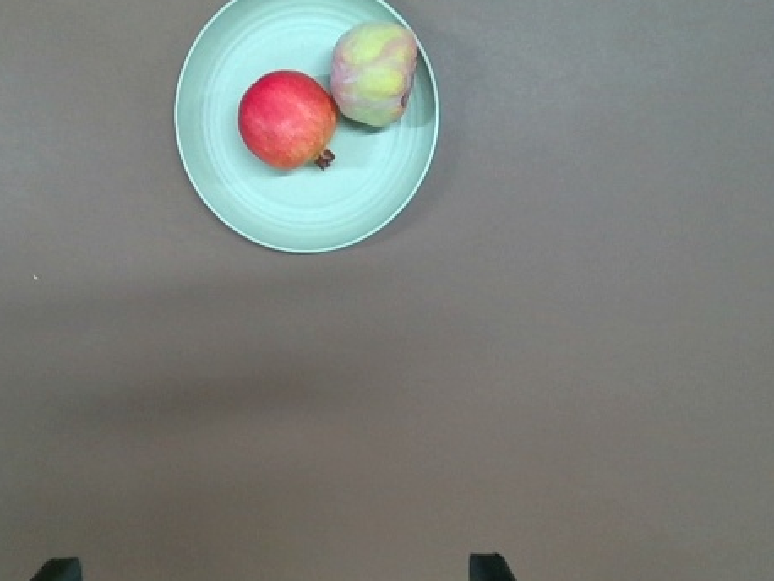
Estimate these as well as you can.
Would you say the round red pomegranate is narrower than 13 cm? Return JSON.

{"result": true}

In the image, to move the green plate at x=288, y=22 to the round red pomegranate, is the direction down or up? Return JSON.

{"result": "down"}

